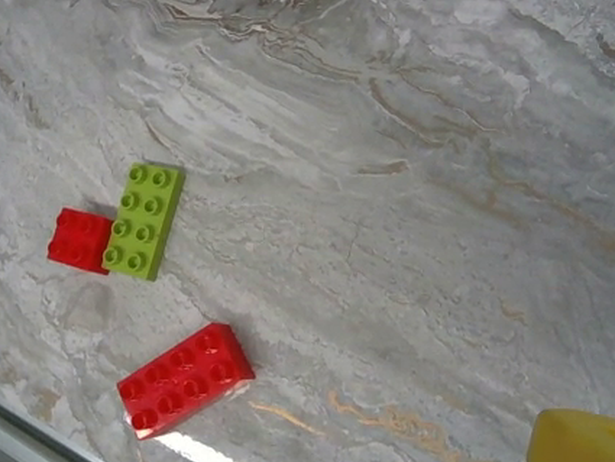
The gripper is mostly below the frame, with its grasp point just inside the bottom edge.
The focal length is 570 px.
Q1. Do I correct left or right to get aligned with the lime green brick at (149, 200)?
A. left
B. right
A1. A

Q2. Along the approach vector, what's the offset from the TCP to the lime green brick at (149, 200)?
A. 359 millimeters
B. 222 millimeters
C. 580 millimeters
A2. B

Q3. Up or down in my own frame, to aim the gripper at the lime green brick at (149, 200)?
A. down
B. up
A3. A

